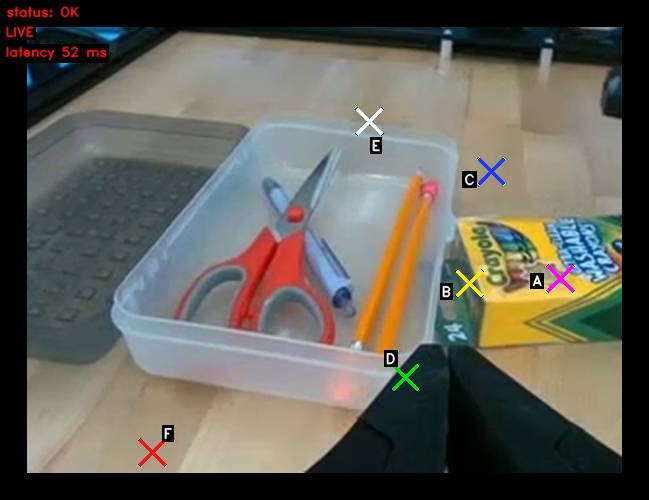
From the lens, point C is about 44.7 cm away.
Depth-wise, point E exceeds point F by 28.8 cm.
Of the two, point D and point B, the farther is point B.
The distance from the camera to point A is 29.4 cm.
